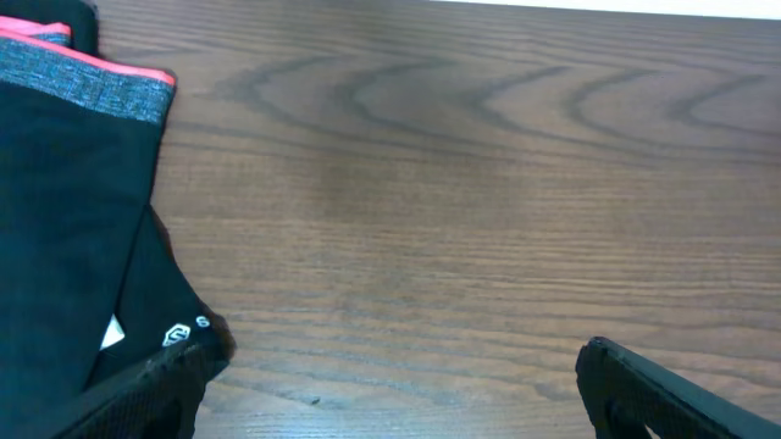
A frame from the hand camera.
- up-down alignment to the grey garment at x=128, y=96, tool frame: Up 23 mm
- L/R offset from the gripper to the grey garment at x=128, y=96: Left 209 mm
- fingers to the grey garment at x=128, y=96 forward along the approach axis: 249 mm
